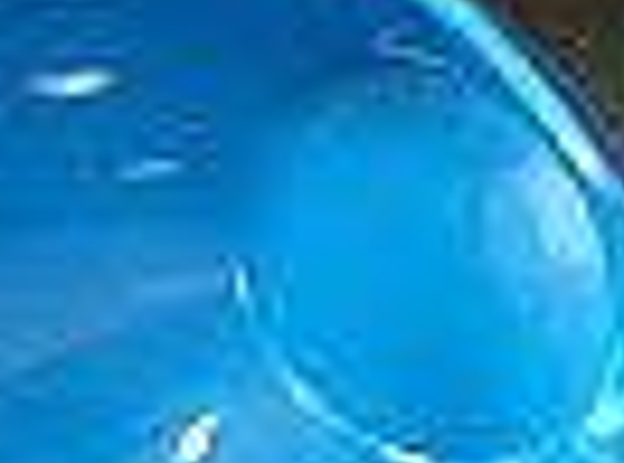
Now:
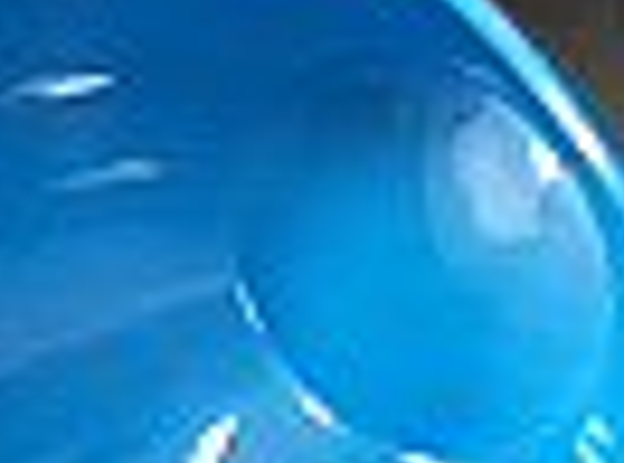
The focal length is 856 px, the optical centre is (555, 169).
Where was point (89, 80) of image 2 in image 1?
moved
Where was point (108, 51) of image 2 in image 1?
moved
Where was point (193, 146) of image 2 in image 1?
moved
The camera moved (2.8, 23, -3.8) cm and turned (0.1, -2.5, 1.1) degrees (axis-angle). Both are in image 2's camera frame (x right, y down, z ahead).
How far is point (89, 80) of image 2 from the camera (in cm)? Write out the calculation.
Same point in image 1: it moved, so can't triangulate
Depth by eye ~ 15.8 cm
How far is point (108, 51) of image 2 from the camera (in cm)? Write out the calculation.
Same point in image 1: it moved, so can't triangulate
Depth by eye ~ 15.4 cm
